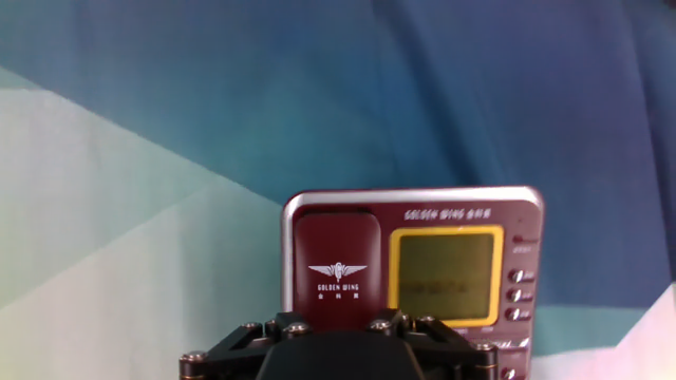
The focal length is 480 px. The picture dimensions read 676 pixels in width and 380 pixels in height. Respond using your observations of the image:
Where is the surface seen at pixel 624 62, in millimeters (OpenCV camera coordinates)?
(226, -107, 383)

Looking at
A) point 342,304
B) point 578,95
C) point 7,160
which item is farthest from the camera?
point 578,95

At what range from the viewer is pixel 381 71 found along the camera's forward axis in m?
0.364

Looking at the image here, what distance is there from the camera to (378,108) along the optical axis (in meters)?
0.363

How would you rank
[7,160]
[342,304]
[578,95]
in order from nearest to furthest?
[342,304] < [7,160] < [578,95]

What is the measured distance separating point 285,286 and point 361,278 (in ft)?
0.157

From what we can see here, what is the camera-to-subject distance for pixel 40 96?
0.341 meters

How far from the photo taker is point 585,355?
0.375 meters

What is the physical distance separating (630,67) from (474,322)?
0.806ft

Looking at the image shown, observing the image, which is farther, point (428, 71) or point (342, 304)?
point (428, 71)

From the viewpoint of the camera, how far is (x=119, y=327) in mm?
343

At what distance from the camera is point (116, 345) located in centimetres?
34.3

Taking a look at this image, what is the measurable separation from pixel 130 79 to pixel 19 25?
0.087 metres

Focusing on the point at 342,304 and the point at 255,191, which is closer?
the point at 342,304

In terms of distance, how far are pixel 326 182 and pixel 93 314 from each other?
192 millimetres

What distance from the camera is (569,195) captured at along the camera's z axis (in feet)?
1.235

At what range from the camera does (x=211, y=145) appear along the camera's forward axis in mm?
352

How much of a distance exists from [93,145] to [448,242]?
258 millimetres

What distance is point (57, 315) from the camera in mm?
340

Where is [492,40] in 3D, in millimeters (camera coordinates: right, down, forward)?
(117, -121, 372)

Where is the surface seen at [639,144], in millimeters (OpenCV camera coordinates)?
(238, -42, 383)

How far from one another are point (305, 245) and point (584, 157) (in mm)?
239

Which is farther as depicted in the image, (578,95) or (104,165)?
(578,95)
